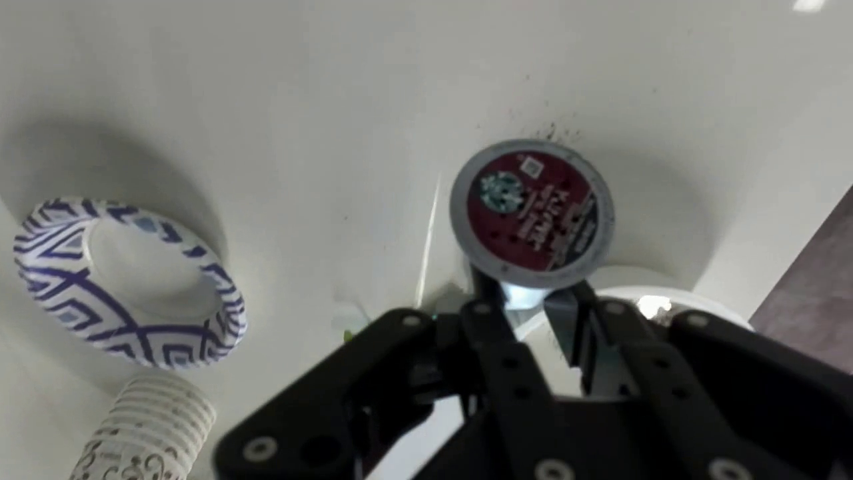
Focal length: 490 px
Operator: Depth reading at the coffee pod?
Options: 7.8 cm | 24.3 cm | 13.8 cm | 43.0 cm
Robot: 13.8 cm
Operator: Judging by the image, how wide do you think the coffee pod is?
Options: 4.6 cm | 2.4 cm
Robot: 4.6 cm
